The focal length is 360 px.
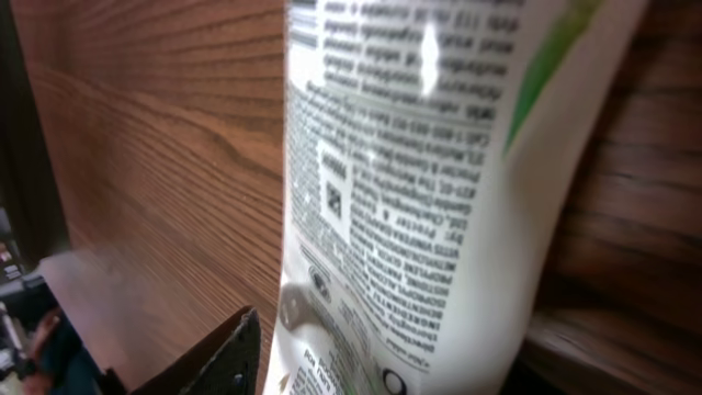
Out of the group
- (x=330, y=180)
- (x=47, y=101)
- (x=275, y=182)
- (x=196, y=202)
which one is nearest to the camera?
(x=330, y=180)

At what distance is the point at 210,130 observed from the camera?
153 mm

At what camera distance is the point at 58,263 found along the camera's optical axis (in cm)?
50.0

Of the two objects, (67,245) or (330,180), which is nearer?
(330,180)

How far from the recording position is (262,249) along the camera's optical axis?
149 mm

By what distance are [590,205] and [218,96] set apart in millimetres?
130

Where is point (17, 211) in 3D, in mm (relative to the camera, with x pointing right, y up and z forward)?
(-340, -16, 362)

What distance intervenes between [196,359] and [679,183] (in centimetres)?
9.1

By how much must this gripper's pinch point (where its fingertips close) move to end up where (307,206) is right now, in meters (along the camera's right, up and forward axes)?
(-0.011, 0.032, 0.003)

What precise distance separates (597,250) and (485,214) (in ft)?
0.090

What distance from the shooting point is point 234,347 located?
7.5 centimetres

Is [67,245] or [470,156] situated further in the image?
[67,245]

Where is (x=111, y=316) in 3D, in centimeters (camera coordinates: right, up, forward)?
(-24.5, -12.5, 36.5)

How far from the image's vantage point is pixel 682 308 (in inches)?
2.52

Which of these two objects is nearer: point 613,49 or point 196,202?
point 613,49

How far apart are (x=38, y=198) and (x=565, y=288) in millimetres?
484

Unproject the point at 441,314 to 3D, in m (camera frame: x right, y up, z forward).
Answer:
(0.018, -0.023, 0.070)

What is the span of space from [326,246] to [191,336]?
183 millimetres

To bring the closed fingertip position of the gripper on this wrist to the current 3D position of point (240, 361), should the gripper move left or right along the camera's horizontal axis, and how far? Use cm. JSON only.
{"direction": "left", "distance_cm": 2.4}

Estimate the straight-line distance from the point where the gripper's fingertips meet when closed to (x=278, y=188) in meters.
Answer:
0.059

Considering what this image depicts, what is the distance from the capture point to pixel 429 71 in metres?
0.063

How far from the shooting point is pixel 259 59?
0.122m

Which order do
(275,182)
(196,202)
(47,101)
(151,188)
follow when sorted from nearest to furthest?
(275,182)
(196,202)
(151,188)
(47,101)

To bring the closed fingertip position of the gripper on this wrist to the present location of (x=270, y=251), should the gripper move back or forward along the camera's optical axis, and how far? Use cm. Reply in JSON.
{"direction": "forward", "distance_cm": 5.1}

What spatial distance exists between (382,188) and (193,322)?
195 millimetres

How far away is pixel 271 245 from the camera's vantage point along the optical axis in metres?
0.143

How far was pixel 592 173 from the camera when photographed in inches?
2.67
